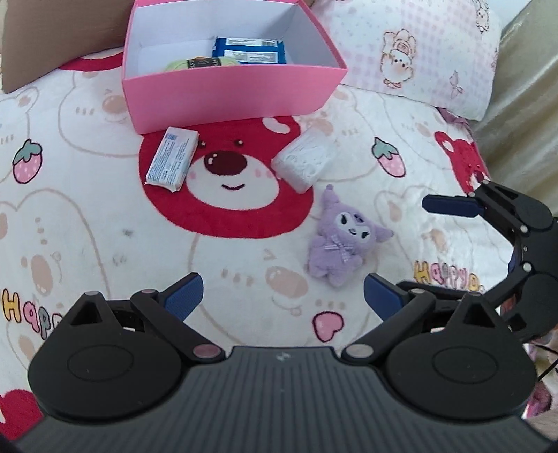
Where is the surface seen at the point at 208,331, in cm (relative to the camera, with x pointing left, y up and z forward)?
(7.5, -11.9, 23.9)

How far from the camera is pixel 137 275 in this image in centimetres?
24.0

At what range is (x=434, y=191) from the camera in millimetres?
415

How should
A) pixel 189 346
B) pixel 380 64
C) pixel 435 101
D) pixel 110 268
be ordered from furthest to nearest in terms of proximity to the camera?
1. pixel 435 101
2. pixel 380 64
3. pixel 110 268
4. pixel 189 346

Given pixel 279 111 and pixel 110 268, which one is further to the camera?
pixel 279 111

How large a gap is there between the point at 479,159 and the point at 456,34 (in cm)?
32.3

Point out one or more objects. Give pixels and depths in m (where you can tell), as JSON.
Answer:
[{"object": "clear plastic case", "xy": [303, 158]}, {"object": "pink box", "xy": [226, 94], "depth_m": 0.287}, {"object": "blue packet", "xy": [249, 50], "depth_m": 0.372}, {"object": "pink pillow", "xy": [412, 52], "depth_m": 0.418}, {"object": "white-blue packet", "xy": [171, 158], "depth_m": 0.281}, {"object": "purple plush", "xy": [340, 240], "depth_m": 0.293}]

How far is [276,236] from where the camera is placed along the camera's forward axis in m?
0.305

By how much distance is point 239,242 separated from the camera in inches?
11.36

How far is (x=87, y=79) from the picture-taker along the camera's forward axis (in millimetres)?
292

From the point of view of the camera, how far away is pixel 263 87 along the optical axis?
0.965 feet

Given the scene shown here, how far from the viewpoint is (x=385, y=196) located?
378 mm

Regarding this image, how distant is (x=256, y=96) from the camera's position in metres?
0.310

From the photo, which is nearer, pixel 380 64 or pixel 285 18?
pixel 285 18

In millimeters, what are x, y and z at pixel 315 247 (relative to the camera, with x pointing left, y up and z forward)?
(-39, -37, 297)

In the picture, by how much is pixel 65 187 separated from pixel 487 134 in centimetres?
120.9

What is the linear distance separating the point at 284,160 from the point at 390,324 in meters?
0.272

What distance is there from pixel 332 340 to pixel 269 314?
7.8 cm
